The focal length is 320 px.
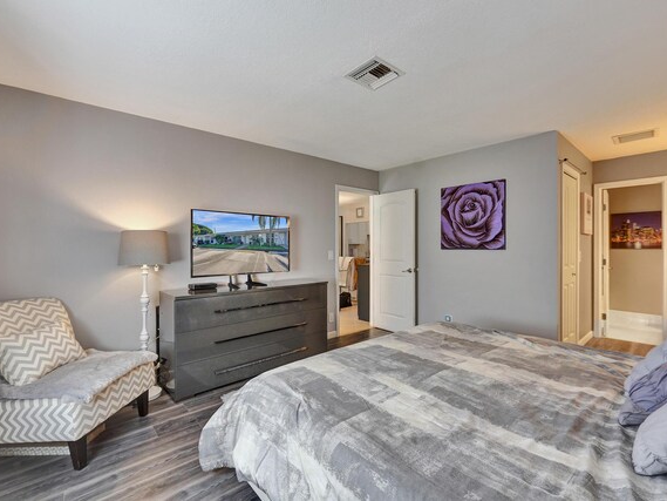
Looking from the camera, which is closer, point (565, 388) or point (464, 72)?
point (565, 388)

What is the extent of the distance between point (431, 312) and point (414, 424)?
10.9 ft

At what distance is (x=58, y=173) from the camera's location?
8.51 ft

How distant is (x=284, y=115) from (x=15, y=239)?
2278 millimetres

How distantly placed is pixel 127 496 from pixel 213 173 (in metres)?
2.71

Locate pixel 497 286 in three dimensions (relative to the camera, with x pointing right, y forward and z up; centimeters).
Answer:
(191, 366, -42)

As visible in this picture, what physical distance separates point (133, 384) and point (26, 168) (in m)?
1.82

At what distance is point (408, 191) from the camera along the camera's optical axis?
4478mm

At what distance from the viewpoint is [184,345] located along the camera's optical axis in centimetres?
268

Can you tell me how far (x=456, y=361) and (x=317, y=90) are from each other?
2.13 m

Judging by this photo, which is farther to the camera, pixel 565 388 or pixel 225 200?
pixel 225 200

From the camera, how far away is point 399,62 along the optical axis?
6.78ft

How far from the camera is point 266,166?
3.80 m

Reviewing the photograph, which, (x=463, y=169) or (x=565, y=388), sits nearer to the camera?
(x=565, y=388)

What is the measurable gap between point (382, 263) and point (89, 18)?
3.98 metres

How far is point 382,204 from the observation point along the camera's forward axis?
4.85 m

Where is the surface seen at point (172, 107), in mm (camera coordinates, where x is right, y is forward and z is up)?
(-1367, 2772, 1223)

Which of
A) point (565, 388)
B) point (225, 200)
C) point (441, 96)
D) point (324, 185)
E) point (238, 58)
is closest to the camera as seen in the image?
point (565, 388)

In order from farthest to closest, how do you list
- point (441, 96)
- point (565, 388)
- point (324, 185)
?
point (324, 185) → point (441, 96) → point (565, 388)

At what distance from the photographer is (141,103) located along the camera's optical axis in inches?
106

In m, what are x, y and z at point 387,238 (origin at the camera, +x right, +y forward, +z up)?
(0.81, 4.77, 0.18)

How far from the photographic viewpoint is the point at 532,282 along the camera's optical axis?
11.1 feet

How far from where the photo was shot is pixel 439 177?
4223 mm
